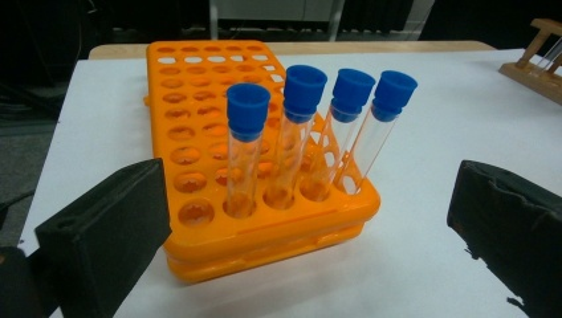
Question: The spot at pixel [43, 56] is how far from the camera (m)?
Answer: 1.094 m

Question: Tell which is farther away: the spot at pixel [488, 170] or the spot at pixel [149, 273].
Answer: the spot at pixel [149, 273]

Question: I'm trying to tell which is farther from the camera, the spot at pixel [271, 39] or the spot at pixel [25, 158].
Answer: the spot at pixel [271, 39]

Question: What's the range from the camera to the spot at pixel [416, 225] (m)?
Answer: 0.222 m

Question: Tell me the distance from the viewpoint to the spot at pixel [296, 243]. Use m.
Answer: 0.165 m

